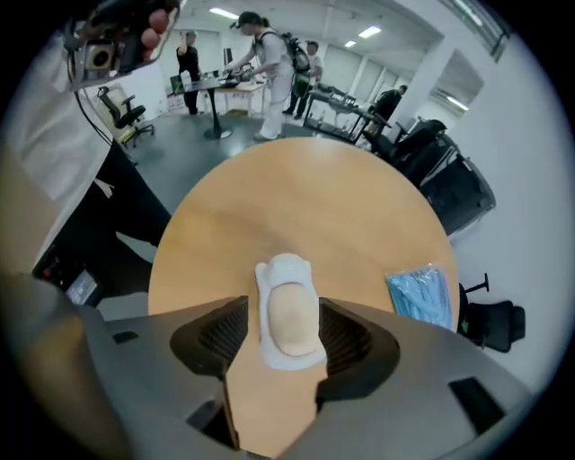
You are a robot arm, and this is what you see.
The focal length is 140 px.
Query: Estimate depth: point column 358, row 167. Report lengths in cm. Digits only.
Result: 39.7
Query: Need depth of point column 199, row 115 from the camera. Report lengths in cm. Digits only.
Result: 145.0
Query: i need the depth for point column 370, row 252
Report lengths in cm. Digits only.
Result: 26.7
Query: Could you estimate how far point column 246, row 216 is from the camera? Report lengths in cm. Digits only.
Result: 25.0
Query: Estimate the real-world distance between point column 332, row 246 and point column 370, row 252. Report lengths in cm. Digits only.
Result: 9.5
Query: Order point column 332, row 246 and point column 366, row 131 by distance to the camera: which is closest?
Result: point column 332, row 246
